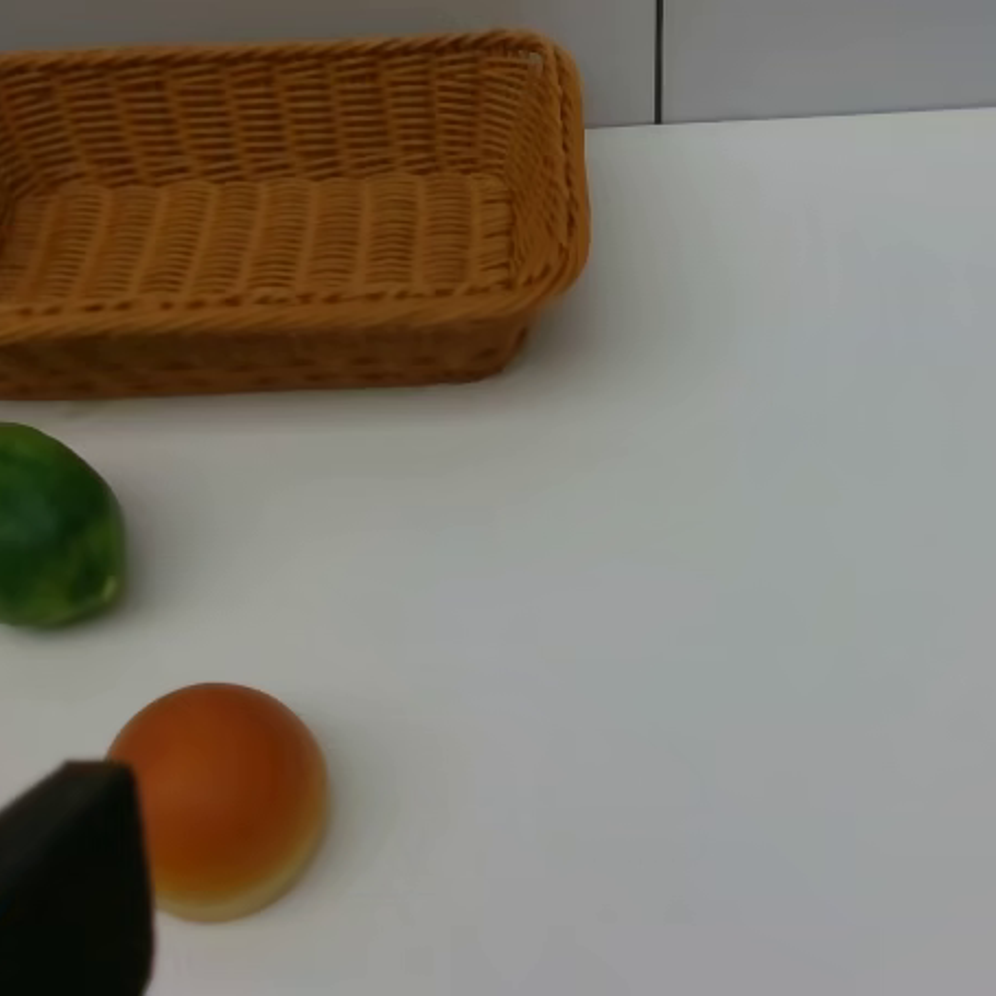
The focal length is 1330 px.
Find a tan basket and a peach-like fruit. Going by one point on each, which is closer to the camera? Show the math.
Tan basket: pixel (237, 217), depth ≈ 63.9 cm
Peach-like fruit: pixel (222, 795), depth ≈ 37.6 cm
Compare the depths: 37.6 < 63.9
Closer to the camera: peach-like fruit
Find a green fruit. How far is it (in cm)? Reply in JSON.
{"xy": [14, 524], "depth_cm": 43.9}
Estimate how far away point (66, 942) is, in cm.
10.3
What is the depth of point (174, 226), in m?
0.64
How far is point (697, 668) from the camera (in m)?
0.46
